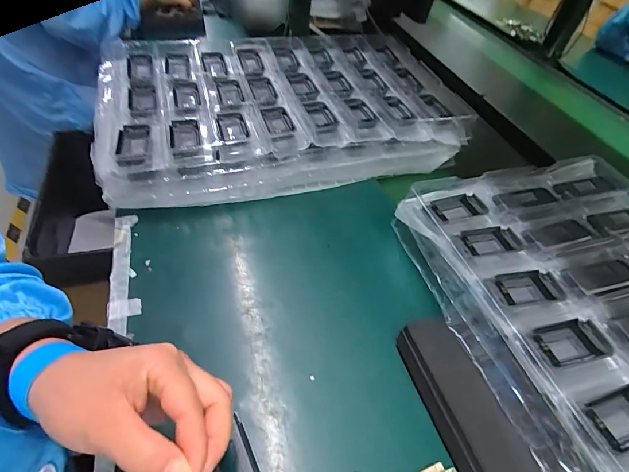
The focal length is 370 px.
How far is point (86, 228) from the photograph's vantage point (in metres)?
0.95

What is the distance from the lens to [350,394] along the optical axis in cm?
34.0

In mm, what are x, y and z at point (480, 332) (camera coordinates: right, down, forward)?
(154, 90, 343)

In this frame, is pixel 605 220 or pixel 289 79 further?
pixel 289 79

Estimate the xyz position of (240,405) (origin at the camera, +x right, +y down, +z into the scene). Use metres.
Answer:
(-0.065, 0.148, 0.321)

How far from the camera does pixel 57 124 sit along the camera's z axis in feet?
2.80

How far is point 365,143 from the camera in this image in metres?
0.51

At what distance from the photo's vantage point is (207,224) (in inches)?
19.04

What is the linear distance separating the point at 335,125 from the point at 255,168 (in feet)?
0.40

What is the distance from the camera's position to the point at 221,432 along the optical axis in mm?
225

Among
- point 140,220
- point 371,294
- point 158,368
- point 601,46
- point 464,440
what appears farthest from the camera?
point 601,46

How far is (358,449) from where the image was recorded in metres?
0.31

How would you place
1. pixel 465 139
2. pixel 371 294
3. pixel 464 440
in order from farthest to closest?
1. pixel 465 139
2. pixel 371 294
3. pixel 464 440

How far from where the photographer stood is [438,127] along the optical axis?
0.52 metres

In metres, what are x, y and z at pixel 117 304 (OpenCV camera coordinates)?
(-0.204, 0.071, 0.383)

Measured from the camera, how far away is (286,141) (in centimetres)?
47.4

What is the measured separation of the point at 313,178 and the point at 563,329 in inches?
13.15

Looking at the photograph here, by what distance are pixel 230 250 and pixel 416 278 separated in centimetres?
22.6

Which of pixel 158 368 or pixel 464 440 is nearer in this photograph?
pixel 158 368

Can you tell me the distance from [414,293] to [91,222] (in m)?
0.88

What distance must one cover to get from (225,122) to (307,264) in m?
0.22

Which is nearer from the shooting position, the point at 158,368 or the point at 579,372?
the point at 158,368

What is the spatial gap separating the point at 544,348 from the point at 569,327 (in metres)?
0.04
